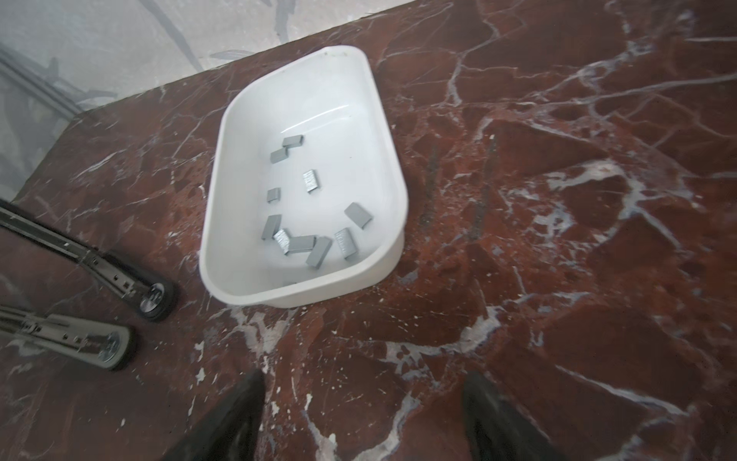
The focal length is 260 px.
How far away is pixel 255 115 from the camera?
30.8cm

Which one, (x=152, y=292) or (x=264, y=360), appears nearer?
(x=264, y=360)

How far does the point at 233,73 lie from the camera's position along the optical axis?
0.466 m

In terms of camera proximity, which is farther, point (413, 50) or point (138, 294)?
point (413, 50)

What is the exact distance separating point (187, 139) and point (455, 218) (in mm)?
423

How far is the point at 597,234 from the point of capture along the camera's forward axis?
0.613 feet

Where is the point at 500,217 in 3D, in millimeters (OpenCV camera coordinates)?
(116, -11, 212)

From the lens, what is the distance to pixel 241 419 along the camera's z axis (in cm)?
7.7

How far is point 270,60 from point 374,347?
464 millimetres

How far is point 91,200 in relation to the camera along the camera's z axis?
422mm

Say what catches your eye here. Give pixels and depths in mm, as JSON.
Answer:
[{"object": "white oblong plastic tray", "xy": [223, 131], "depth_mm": 272}, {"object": "bare red-brown marble tabletop", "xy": [559, 279], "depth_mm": 182}]

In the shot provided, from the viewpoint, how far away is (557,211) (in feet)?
0.661

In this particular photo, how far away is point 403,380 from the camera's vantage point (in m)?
0.183

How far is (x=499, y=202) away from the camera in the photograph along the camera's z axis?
0.218m

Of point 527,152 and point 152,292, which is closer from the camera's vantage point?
point 527,152

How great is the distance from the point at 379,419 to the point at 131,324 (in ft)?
0.924

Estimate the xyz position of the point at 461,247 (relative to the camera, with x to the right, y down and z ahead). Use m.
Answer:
(0.084, 0.011, 0.211)

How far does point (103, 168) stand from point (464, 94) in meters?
0.595
